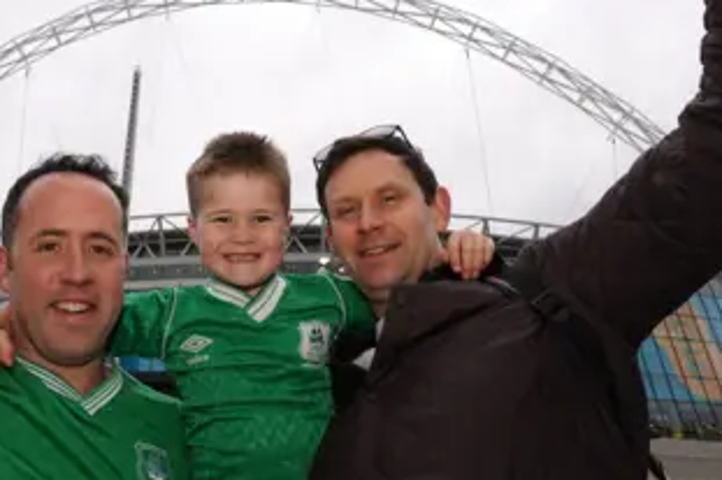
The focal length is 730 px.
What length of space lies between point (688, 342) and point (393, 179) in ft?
157

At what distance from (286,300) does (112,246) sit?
95 centimetres

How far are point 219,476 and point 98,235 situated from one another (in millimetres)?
929

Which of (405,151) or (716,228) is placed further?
(405,151)

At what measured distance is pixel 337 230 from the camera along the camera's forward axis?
2511 millimetres

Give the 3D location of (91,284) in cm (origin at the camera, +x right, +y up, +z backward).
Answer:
(-83, -14, -215)

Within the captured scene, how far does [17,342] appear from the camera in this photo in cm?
213

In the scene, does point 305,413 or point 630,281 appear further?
point 305,413

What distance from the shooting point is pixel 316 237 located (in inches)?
1780

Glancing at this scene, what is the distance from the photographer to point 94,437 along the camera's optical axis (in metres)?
2.04

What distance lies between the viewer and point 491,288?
1998 mm

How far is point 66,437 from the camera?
1.97 m

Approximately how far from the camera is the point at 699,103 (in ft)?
6.52

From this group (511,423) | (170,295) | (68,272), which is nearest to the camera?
(511,423)

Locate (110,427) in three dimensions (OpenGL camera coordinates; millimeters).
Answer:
(-745, -561, -2105)

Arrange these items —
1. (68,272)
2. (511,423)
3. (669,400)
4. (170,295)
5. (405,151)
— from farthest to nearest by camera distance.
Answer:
(669,400)
(170,295)
(405,151)
(68,272)
(511,423)

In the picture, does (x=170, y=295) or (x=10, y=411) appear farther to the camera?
(x=170, y=295)

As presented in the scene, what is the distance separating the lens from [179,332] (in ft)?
9.79

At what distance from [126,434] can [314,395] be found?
0.83 m

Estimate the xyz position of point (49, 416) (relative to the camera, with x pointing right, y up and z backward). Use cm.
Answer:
(-89, -51, -199)

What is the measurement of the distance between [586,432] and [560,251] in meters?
0.46

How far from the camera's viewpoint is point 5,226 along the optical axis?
2.30 m

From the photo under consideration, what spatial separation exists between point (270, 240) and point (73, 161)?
40.1 inches
